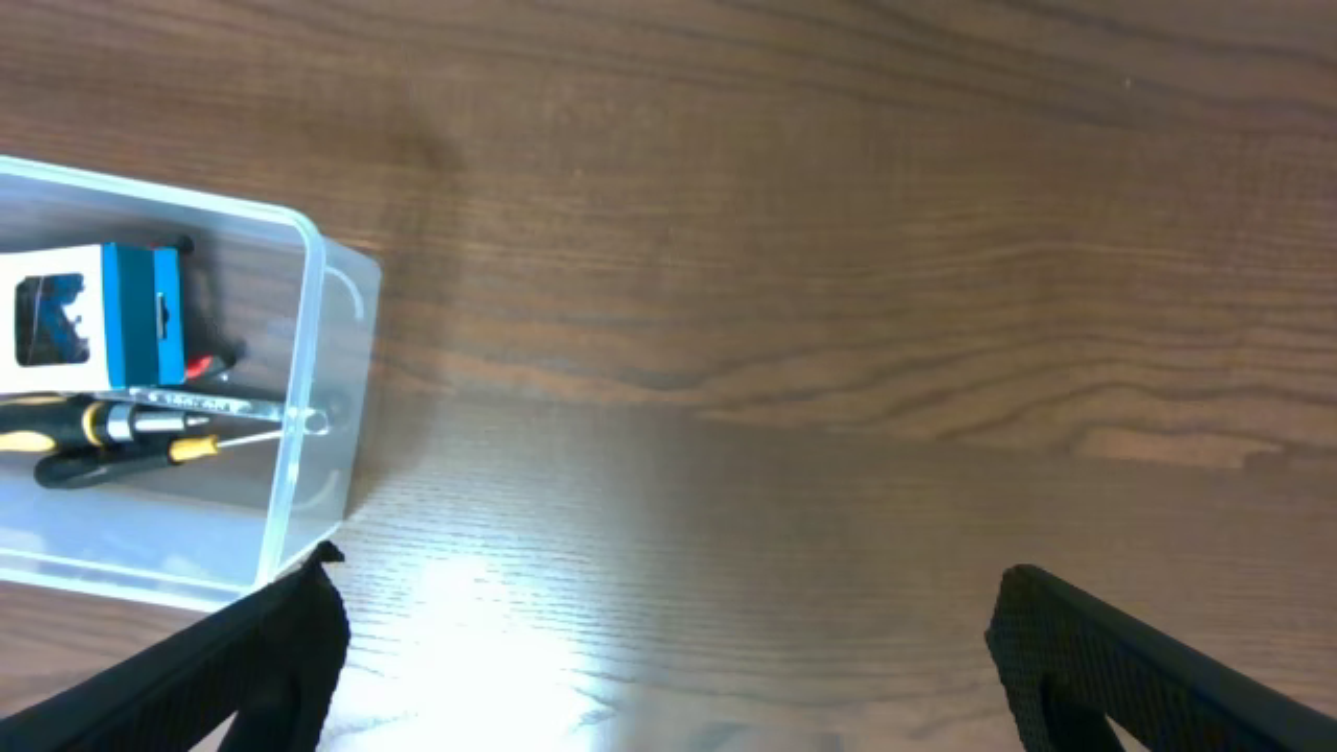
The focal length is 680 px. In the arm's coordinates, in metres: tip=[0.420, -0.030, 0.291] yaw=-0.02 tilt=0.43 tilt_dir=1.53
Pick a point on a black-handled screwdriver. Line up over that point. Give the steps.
Black-handled screwdriver: pixel (67, 471)
Going straight down, the gripper lands at: (661, 434)
Gap right in the image ≈ -0.333 m
Gap up in the image ≈ -0.021 m
Image right, in the arm's axes = (cos(yaw), sin(yaw)) = (cos(-0.02), sin(-0.02)) = (1.000, -0.020)
Image up, in the arm's axes = (-sin(yaw), cos(yaw)) = (0.020, 1.000)
Move = gap right · image right + gap up · image up = -0.333 · (1.000, -0.020) + (-0.021) · (0.020, 1.000) = (-0.333, -0.014) m
Target = tip + move = (0.420, -0.030) + (-0.333, -0.014) = (0.087, -0.044) m
Length of the move = √((-0.333)² + (-0.014)²) = 0.333 m
Lined up to begin with (within 0.02 m)? 0.333 ≥ 0.02, so no
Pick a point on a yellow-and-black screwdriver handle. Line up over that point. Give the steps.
Yellow-and-black screwdriver handle: pixel (49, 420)
Going straight down, the gripper lands at: (661, 434)
Gap right in the image ≈ -0.332 m
Gap up in the image ≈ 0.008 m
Image right, in the arm's axes = (cos(yaw), sin(yaw)) = (cos(-0.02), sin(-0.02)) = (1.000, -0.020)
Image up, in the arm's axes = (-sin(yaw), cos(yaw)) = (0.020, 1.000)
Move = gap right · image right + gap up · image up = -0.332 · (1.000, -0.020) + 0.008 · (0.020, 1.000) = (-0.332, 0.015) m
Target = tip + move = (0.420, -0.030) + (-0.332, 0.015) = (0.088, -0.015) m
Length of the move = √((-0.332)² + 0.015²) = 0.332 m
Lined up to begin with (within 0.02 m)? 0.332 ≥ 0.02, so no
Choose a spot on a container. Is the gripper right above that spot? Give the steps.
Container: pixel (178, 535)
Going straight down, the gripper lands at: (661, 434)
Gap right in the image ≈ -0.288 m
Gap up in the image ≈ -0.063 m
Image right, in the arm's axes = (cos(yaw), sin(yaw)) = (cos(-0.02), sin(-0.02)) = (1.000, -0.020)
Image up, in the arm's axes = (-sin(yaw), cos(yaw)) = (0.020, 1.000)
Move = gap right · image right + gap up · image up = -0.288 · (1.000, -0.020) + (-0.063) · (0.020, 1.000) = (-0.289, -0.057) m
Target = tip + move = (0.420, -0.030) + (-0.289, -0.057) = (0.131, -0.087) m
Length of the move = √((-0.289)² + (-0.057)²) = 0.295 m
Lined up (within 0.02 m)? 0.295 ≥ 0.02, so no
